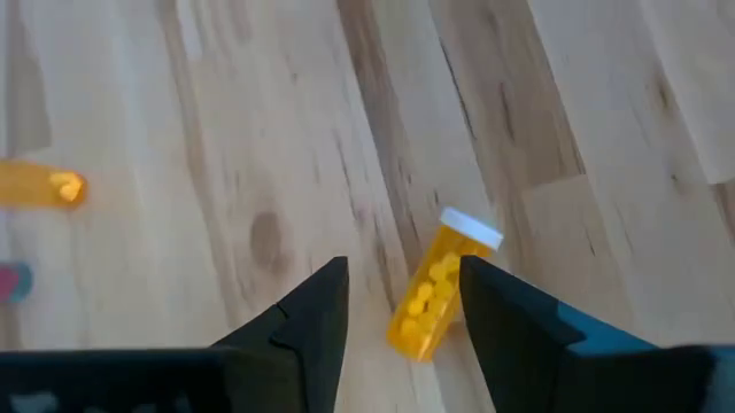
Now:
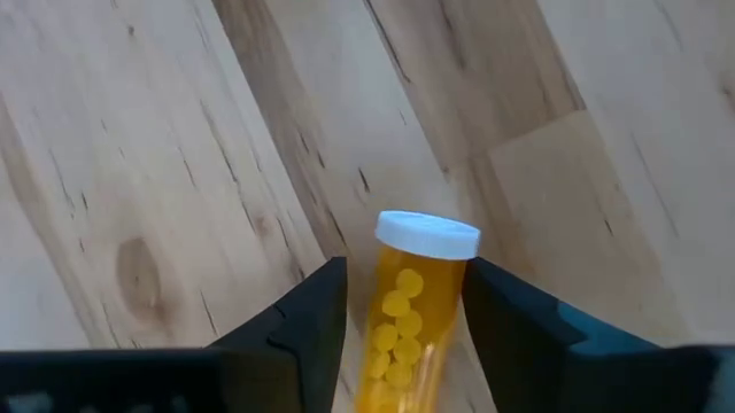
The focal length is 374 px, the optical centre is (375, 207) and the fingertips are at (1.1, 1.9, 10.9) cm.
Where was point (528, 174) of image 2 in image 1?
[545, 210]
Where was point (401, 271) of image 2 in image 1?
[447, 252]
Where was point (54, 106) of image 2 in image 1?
[230, 115]
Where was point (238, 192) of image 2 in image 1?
[348, 192]
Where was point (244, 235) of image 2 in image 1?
[347, 221]
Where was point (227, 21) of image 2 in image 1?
[362, 83]
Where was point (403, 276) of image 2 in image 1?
[448, 256]
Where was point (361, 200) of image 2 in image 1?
[432, 209]
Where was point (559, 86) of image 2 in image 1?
[571, 156]
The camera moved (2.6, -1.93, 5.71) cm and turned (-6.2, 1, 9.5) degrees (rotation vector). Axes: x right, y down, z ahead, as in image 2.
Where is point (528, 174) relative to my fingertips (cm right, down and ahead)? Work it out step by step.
Match in image 1: (545, 210)
Lens distortion: small
With the camera's turn undone = (545, 210) rotated by (6.2, -1, -9.5) degrees = (534, 142)
Parallax in y = 142 - 174 = -32 px
Pixels from centre = 142 - 207 = -65 px
Depth = (focal length * move down - pixels from centre * move ahead) / parallax = (374 * (-1.93) - (-65) * 5.71) / (-32) = (-721.82 - (-371.15)) / (-32) = -350.67 / (-32) = 11.0 cm
Right of the camera = (x - centre x) * depth / focal length = (528 - 375) * 11.0 / 374 = 4.5 cm
Down from the camera = (y - centre y) * depth / focal length = (174 - 207) * 11.0 / 374 = -1.0 cm
From the fingertips = (right, down, depth) - fingertips = (4.5, -1.0, 11.0) - (1.1, 1.9, 10.9) = (3.4, -2.9, 0.1) cm
Would closing now pinch that exact spot? no
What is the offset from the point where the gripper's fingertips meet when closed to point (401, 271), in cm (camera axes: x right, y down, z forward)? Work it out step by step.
Match in image 1: (447, 252)
Lens distortion: small
With the camera's turn undone = (447, 252) rotated by (6.2, -1, -9.5) degrees = (443, 200)
Parallax in y = 200 - 271 = -71 px
Pixels from centre = 200 - 207 = -7 px
Depth = (focal length * move down - pixels from centre * move ahead) / parallax = (374 * (-1.93) - (-7) * 5.71) / (-71) = (-721.82 - (-39.97)) / (-71) = -681.85 / (-71) = 9.6 cm
Right of the camera = (x - centre x) * depth / focal length = (401 - 375) * 9.6 / 374 = 0.7 cm
Down from the camera = (y - centre y) * depth / focal length = (271 - 207) * 9.6 / 374 = 1.6 cm
From the fingertips = (right, down, depth) - fingertips = (0.7, 1.6, 9.6) - (1.1, 1.9, 10.9) = (-0.4, -0.3, -1.3) cm
Would closing now pinch that exact spot? yes
